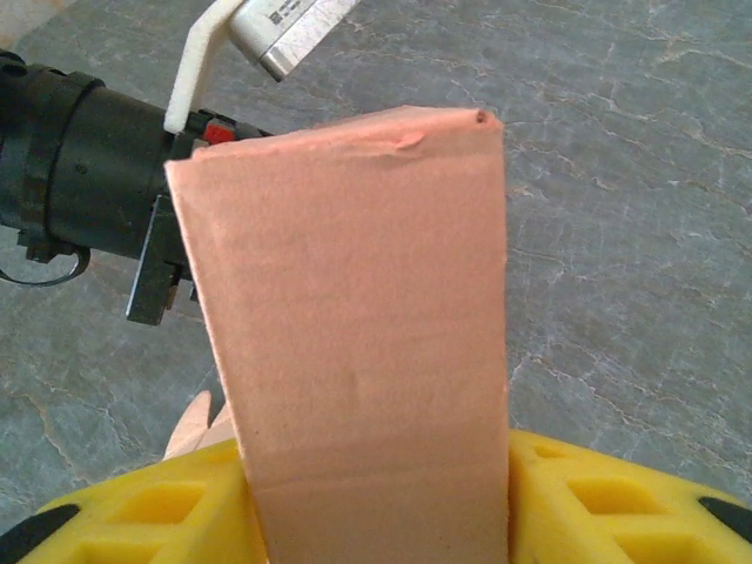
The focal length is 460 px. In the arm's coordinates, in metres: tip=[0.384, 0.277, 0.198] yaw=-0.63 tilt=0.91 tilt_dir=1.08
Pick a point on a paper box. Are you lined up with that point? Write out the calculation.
Paper box: pixel (353, 294)
Where the gripper would land, going straight down: (382, 450)
Error right in the image ≈ 0.004 m
Error up in the image ≈ 0.017 m
Image right, in the arm's axes = (cos(yaw), sin(yaw)) = (cos(-0.63), sin(-0.63)) = (0.808, -0.589)
Image up, in the arm's axes = (-sin(yaw), cos(yaw)) = (0.589, 0.808)
Move = error right · image right + error up · image up = 0.004 · (0.808, -0.589) + 0.017 · (0.589, 0.808) = (0.013, 0.011) m
New position = tip + move = (0.384, 0.277) + (0.013, 0.011) = (0.397, 0.288) m
Length of the move = √(0.013² + 0.011²) = 0.017 m
Lined up (within 0.02 m)? 0.017 < 0.02, so yes
